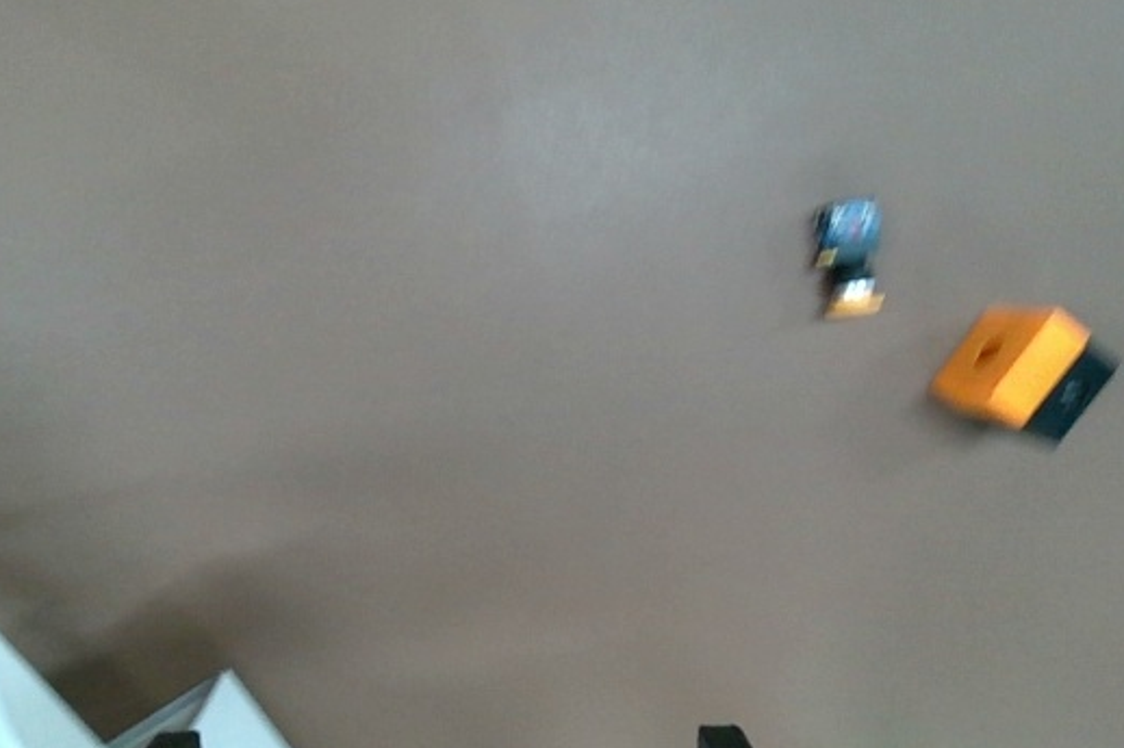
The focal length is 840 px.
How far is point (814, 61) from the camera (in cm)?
59.2
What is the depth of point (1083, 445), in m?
0.658
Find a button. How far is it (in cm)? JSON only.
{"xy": [851, 256], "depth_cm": 59.7}
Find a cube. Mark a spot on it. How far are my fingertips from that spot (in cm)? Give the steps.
Where the fingertips would meet: at (451, 744), depth ≈ 16.4 cm
Cube: at (1014, 365), depth ≈ 56.8 cm
Ahead = object depth − fingertip depth = 56.8 − 16.4 = 40.4 cm
Right of the fingertips ≈ 35.7 cm
Down from the fingertips ≈ -11.0 cm
Total distance = √(ahead² + right² + down²) = √(40.4² + 35.7² + (-11.0)²) = 55.0 cm
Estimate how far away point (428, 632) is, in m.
0.653
